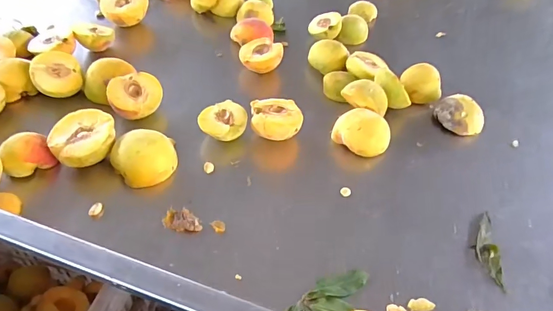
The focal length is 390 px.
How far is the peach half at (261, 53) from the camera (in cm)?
59.6
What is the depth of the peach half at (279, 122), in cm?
48.8
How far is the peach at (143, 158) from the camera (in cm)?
43.2
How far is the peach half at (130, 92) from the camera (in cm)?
49.7
